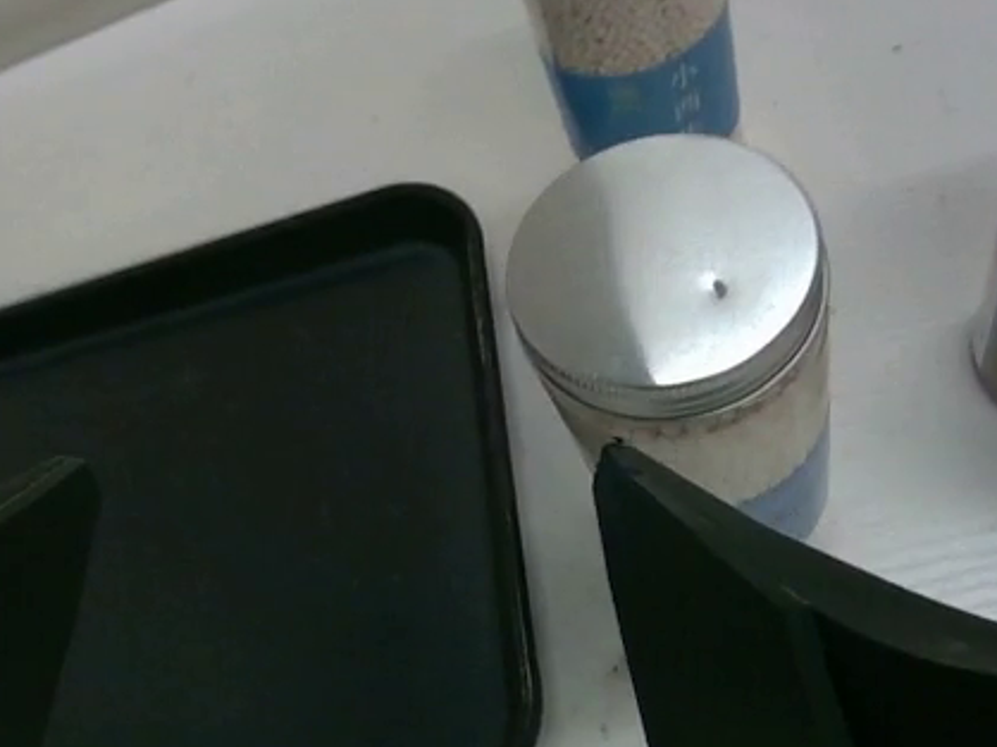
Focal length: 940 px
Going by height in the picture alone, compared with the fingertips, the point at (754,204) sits higher.
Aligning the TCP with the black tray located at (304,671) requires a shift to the left.
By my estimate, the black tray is 322mm from the camera.
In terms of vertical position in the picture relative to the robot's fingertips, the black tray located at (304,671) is further down.
